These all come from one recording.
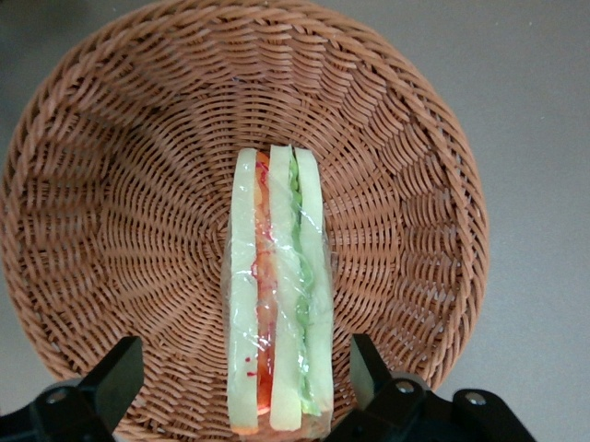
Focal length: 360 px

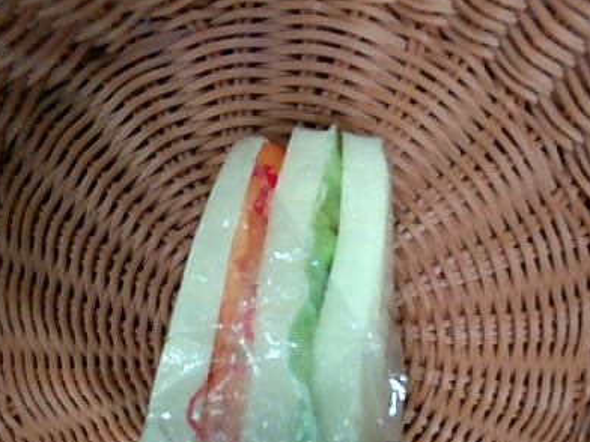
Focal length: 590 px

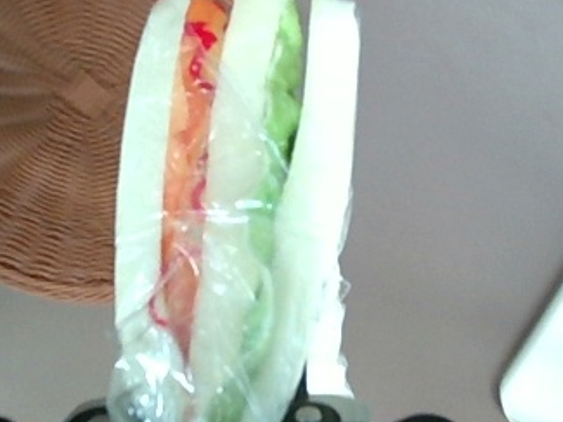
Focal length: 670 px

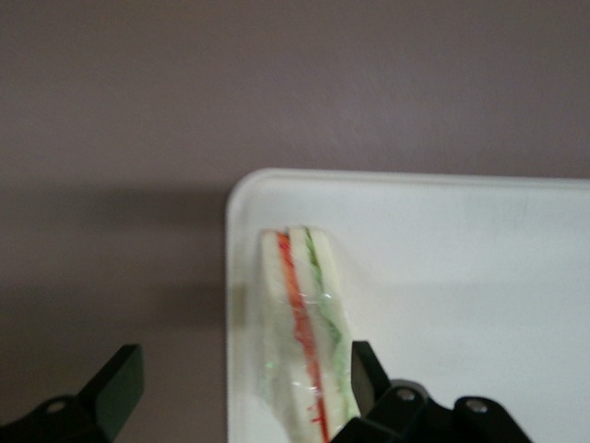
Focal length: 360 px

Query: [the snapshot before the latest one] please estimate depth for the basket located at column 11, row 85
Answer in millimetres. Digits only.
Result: 505
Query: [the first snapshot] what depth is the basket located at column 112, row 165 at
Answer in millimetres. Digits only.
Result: 249
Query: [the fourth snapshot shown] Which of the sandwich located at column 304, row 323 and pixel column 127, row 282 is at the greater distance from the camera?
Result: pixel column 127, row 282
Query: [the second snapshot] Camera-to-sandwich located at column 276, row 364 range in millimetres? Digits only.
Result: 132
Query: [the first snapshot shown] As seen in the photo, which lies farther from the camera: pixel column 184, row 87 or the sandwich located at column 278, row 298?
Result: pixel column 184, row 87
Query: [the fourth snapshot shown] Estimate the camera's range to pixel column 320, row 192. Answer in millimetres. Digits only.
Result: 274
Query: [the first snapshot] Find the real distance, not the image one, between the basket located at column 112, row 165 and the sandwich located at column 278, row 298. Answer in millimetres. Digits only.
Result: 165
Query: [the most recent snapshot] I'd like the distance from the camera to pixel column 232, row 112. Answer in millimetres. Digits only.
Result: 265
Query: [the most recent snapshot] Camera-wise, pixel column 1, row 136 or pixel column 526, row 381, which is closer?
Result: pixel column 1, row 136
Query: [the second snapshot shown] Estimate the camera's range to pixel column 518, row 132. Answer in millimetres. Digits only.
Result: 180
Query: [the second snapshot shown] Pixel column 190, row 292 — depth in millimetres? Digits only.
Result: 146
